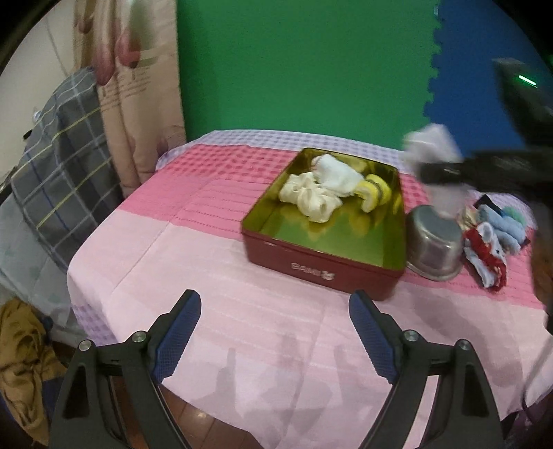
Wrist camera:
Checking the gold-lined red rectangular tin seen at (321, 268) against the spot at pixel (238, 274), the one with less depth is the gold-lined red rectangular tin seen at (321, 268).
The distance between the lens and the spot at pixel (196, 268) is 0.241 metres.
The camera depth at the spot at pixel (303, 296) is 0.212 metres.
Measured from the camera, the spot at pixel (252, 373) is 0.155 metres away.
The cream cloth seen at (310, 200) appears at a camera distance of 0.278 metres.
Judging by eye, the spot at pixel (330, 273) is 0.201 metres from the camera.
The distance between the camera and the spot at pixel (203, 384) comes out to 0.146 metres.
